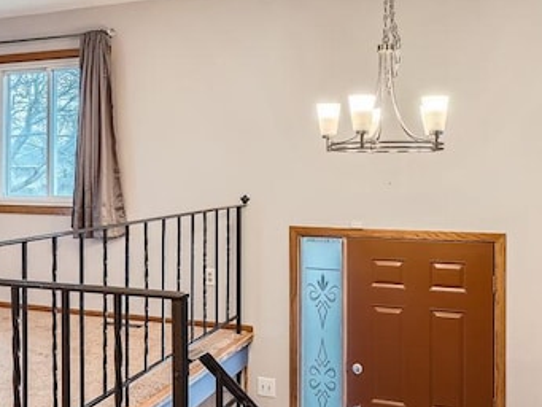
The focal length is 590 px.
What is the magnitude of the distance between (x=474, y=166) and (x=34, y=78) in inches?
142

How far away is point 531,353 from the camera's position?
3.58 m

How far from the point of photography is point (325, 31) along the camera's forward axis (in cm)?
407

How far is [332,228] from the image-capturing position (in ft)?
13.2

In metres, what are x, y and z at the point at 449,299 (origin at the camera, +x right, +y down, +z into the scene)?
(1.16, 0.63, 3.78)

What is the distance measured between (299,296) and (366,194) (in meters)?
0.87

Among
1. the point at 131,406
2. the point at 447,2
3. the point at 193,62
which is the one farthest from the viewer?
the point at 193,62

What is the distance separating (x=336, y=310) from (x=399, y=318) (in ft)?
1.49

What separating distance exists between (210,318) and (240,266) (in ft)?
1.57

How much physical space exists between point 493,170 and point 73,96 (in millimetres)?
3307

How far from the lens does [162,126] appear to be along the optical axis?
4556 millimetres

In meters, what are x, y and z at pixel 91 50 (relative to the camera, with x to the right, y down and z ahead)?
(-1.35, -1.16, 4.61)

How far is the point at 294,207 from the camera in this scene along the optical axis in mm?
4151

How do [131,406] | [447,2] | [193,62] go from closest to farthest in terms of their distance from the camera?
[131,406] → [447,2] → [193,62]

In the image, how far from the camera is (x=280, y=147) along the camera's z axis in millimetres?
4188

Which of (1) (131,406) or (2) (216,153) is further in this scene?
(2) (216,153)

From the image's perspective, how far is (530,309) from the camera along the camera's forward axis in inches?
142

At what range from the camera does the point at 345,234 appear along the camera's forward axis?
4008 millimetres

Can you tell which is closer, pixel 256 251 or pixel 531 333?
pixel 531 333

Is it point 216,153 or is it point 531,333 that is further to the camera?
point 216,153

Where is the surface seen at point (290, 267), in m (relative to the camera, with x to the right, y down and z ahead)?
(0.14, 0.46, 4.16)

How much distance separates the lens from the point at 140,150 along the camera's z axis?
15.2 feet

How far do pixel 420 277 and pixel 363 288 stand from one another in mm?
396
